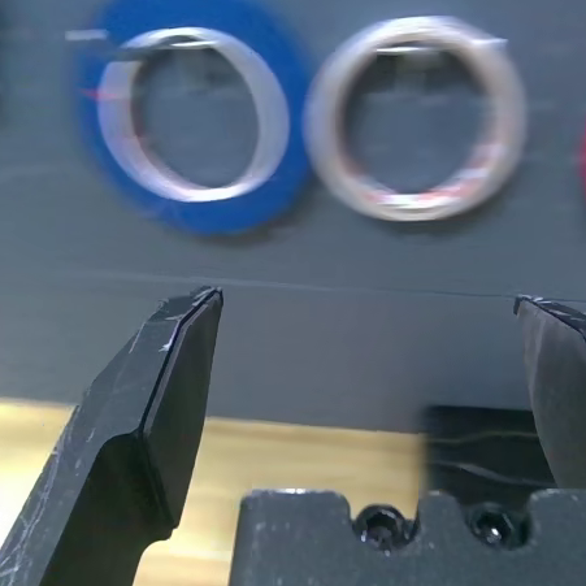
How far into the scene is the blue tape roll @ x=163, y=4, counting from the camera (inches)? About 8.6 in
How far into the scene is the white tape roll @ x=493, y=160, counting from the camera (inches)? About 9.4 in
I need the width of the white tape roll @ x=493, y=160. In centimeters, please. About 10.3 cm
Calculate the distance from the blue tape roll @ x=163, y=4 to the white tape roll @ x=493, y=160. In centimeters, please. About 16.1 cm
